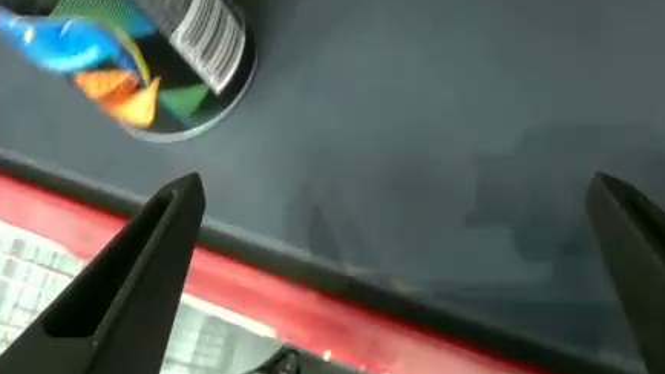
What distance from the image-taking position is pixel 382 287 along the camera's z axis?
0.16m

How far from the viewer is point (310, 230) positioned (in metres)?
0.17

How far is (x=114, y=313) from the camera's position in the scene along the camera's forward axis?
3.17 inches

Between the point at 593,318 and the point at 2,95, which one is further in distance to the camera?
the point at 2,95

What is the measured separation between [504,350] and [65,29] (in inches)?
6.01

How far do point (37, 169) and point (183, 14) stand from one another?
103mm

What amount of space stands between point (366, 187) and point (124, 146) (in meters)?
0.10

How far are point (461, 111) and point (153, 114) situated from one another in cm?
10.7

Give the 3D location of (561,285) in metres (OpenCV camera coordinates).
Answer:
(0.070, 0.030, 0.149)

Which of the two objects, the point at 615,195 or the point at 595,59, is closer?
the point at 615,195

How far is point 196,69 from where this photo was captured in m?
0.17

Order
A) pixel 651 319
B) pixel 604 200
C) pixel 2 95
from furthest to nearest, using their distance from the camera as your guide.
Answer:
pixel 2 95, pixel 604 200, pixel 651 319

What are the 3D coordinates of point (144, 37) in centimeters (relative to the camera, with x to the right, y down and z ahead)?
(-5.5, -4.4, 15.2)

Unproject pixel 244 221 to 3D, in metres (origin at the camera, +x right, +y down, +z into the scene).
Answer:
(-0.031, 0.012, 0.178)

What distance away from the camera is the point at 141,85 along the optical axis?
16.5cm

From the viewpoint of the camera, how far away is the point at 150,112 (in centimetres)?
18.0

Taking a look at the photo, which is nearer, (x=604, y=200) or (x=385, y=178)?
(x=604, y=200)

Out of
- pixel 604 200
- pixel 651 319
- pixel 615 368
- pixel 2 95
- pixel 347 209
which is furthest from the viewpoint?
pixel 2 95

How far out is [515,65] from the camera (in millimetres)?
177

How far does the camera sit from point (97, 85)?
0.16m

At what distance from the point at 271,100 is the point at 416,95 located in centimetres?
5.4

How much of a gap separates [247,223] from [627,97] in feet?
0.44

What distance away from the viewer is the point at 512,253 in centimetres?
15.5
